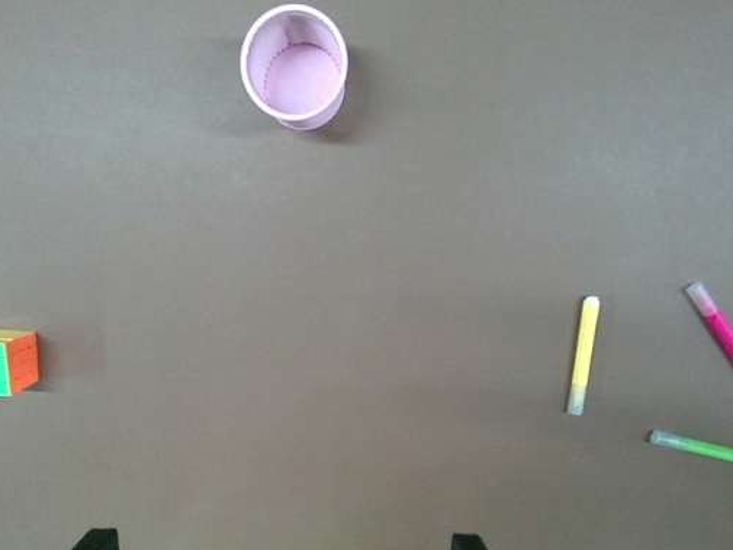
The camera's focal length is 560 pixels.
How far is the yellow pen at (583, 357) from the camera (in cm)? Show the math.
Real size ≈ 13.1 cm
Opposite edges: (575, 414), (592, 297)
Size in pixels = √((592 - 575)² + (414 - 297)²) = 118 px
Depth = focal length · real size / size in pixels = 560 · 13.1 / 118 = 62.2 cm
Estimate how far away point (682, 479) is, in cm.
64.4
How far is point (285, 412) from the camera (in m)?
0.652
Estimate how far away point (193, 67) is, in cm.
56.1
